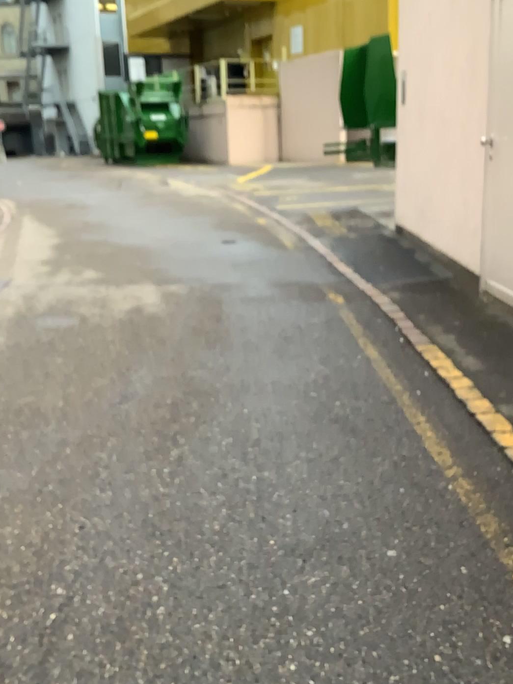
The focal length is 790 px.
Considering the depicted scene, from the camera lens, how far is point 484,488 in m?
2.94

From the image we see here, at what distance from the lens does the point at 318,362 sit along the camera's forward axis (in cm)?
428

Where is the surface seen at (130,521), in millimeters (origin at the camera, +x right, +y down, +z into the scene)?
(-430, 612, 2702)

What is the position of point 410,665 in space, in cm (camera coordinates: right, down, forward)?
(39, 82, 202)

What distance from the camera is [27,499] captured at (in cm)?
287

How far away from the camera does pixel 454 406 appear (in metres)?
3.71

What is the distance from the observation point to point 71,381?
4034 millimetres

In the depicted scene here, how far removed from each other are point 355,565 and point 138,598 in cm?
67

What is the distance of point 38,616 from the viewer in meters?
2.19

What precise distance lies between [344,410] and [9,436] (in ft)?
4.90

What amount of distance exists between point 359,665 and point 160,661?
51cm

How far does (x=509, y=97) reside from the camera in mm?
4961

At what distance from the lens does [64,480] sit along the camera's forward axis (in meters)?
3.00

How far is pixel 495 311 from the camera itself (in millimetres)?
4967

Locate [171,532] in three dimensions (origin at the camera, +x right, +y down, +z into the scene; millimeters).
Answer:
(-283, 633, 2629)

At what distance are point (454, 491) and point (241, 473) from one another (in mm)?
802
